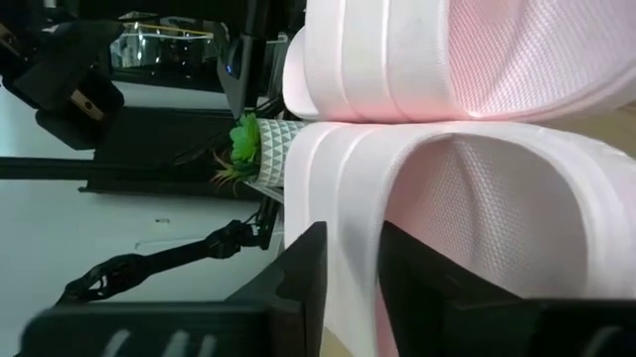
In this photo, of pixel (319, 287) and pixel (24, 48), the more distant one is pixel (24, 48).
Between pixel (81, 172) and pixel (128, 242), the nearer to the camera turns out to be pixel (81, 172).
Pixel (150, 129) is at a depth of 3163 mm.
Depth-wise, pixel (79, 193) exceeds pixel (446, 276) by 2902 mm.
